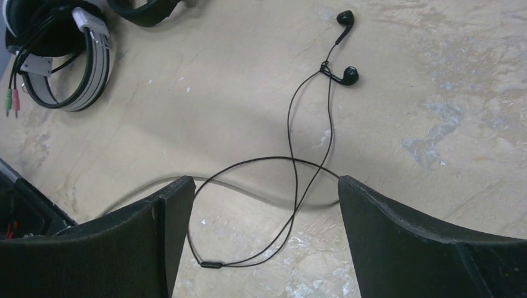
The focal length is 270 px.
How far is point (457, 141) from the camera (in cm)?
22.0
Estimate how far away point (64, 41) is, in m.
0.417
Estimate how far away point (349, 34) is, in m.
0.272
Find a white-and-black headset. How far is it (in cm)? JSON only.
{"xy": [41, 21], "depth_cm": 37.3}
